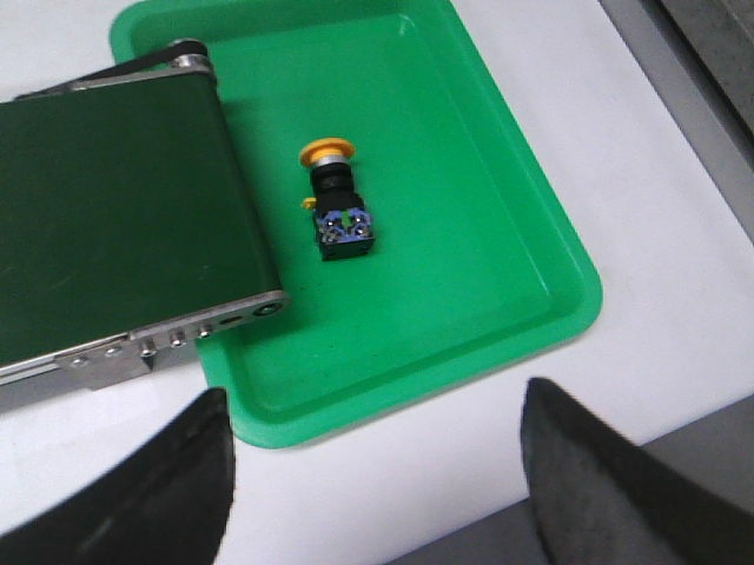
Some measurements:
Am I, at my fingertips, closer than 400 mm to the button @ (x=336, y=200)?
Yes.

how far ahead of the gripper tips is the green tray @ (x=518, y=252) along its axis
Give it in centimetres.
30.5 cm.

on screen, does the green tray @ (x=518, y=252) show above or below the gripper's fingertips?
Above.

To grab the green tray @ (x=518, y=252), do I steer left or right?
Right.

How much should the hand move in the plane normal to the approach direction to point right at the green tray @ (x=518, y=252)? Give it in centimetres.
10.1 cm to the right, 6.7 cm down.

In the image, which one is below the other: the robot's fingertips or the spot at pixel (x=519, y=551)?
The spot at pixel (x=519, y=551).

